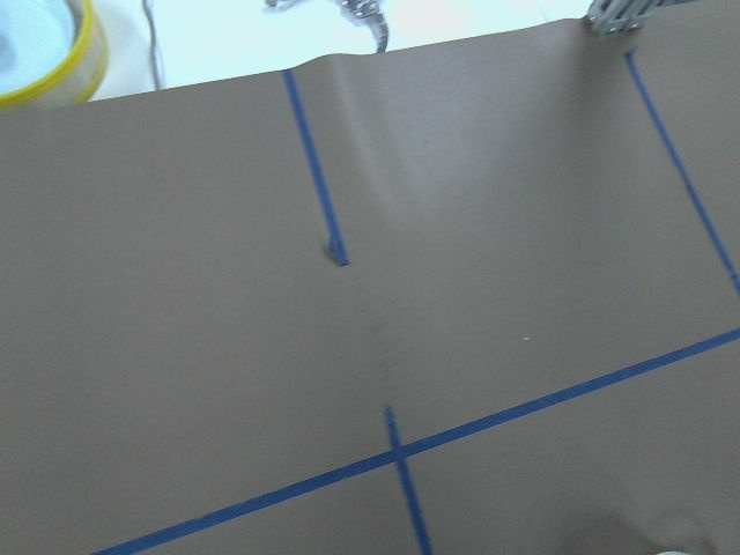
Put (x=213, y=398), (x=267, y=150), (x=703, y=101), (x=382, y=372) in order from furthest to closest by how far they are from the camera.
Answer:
(x=703, y=101)
(x=267, y=150)
(x=382, y=372)
(x=213, y=398)

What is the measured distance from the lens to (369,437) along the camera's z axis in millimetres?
458

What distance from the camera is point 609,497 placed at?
47.6 cm

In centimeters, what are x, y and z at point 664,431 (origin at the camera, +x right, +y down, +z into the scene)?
(27.5, 14.2, 50.3)

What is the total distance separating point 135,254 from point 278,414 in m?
0.188

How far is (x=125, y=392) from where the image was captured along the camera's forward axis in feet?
1.437

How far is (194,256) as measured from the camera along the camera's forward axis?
48.2 cm

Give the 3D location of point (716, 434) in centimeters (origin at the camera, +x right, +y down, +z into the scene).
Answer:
(33.0, 14.7, 51.1)

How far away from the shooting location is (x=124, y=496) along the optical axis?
41.6 cm

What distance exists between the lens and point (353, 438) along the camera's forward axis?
455 millimetres

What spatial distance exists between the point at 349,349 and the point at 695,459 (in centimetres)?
33.9

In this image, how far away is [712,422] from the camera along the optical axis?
0.514 m

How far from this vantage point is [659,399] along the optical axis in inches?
20.17

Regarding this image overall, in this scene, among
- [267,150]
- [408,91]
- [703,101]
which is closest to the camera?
[267,150]

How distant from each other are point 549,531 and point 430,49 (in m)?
0.498

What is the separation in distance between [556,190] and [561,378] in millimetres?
198

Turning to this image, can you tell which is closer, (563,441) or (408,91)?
(563,441)

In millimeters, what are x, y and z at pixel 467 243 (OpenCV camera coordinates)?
(96, -37, 530)

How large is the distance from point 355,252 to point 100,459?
27.3 centimetres

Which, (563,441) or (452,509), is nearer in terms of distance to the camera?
(452,509)

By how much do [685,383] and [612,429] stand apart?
9.5 centimetres

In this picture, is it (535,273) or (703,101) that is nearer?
(535,273)

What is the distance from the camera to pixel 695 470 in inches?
19.55
